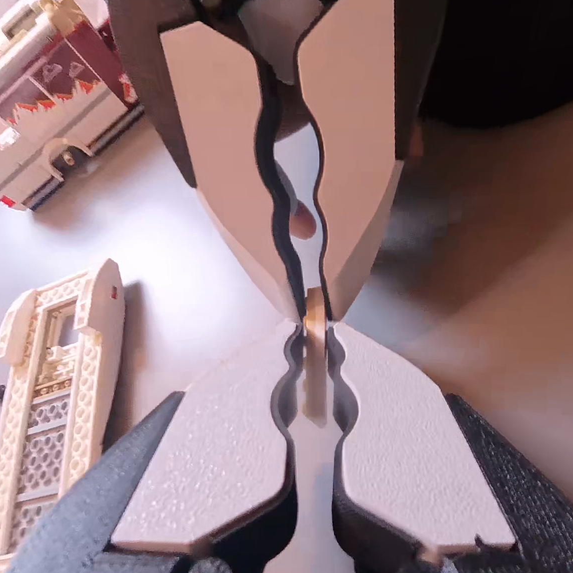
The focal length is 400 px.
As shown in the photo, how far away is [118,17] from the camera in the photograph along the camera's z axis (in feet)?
0.433

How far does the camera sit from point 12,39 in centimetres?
31.1

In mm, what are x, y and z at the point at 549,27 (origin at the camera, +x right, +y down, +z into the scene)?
(108, -101, 176)

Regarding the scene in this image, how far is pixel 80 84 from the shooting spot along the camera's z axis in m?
0.299

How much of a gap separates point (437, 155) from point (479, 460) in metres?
0.157

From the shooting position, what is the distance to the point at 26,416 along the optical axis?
20.8cm

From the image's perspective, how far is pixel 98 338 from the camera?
213 millimetres

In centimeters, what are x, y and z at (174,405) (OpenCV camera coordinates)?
(-2.5, 2.8, 8.9)

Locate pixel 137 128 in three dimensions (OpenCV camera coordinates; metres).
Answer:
(-0.104, -0.106, 0.325)

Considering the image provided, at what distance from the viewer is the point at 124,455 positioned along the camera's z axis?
76 mm

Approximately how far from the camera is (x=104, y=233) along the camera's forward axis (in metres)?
0.280

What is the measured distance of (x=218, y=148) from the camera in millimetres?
133

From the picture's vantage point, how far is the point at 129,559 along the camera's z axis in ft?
0.187
